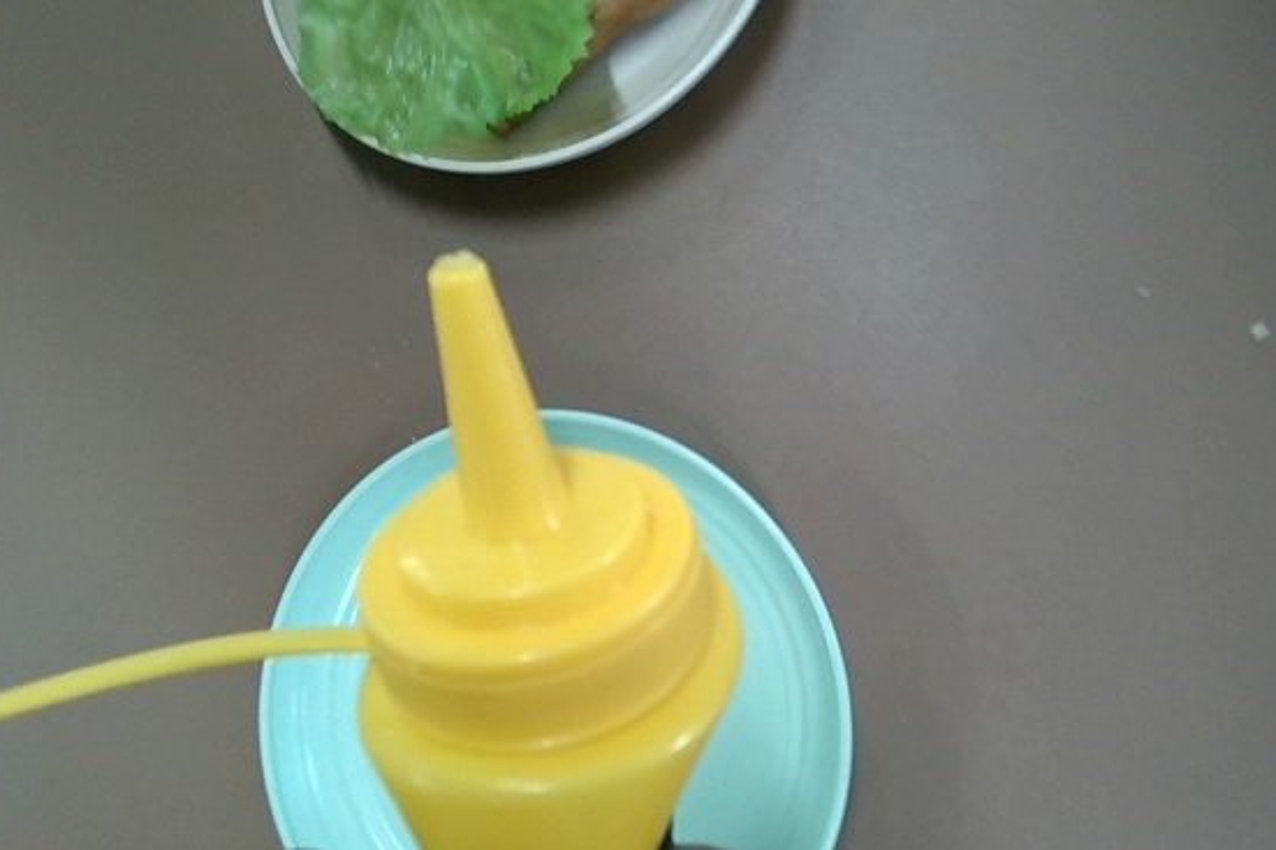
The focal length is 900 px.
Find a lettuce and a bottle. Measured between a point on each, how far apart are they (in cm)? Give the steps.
Lettuce: at (450, 22), depth ≈ 29.6 cm
Bottle: at (543, 691), depth ≈ 8.3 cm
Offset in the image plane ≈ 18.4 cm
Depth offset = 29.6 - 8.3 = 21.3 cm
Straight-line distance = sqrt(offset in the image plane^2 + depth offset^2) = sqrt(18.4^2 + 21.3^2) = 28.1 cm
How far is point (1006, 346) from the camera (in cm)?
28.8
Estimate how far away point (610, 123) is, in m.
0.299
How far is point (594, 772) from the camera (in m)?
0.087
